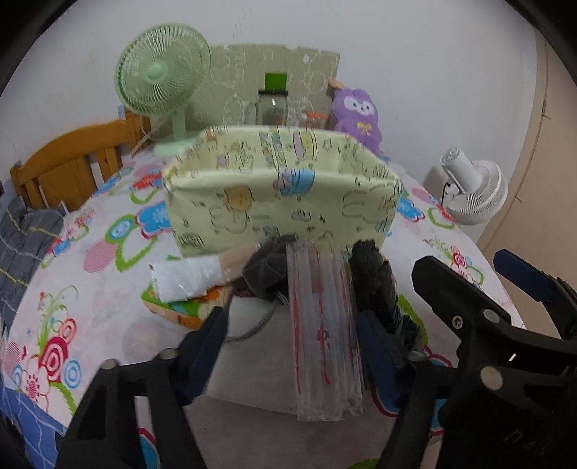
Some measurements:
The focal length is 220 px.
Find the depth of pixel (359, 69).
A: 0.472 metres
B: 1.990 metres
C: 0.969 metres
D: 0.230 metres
A: 0.472 metres
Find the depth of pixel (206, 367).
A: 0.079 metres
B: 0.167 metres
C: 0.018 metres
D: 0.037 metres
A: 0.079 metres
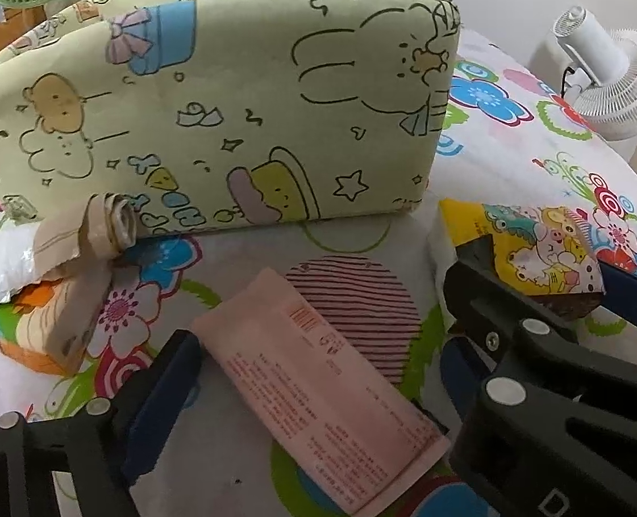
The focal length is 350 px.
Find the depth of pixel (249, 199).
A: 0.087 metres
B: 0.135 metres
B: 0.135 metres
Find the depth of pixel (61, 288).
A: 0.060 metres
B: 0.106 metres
B: 0.106 metres
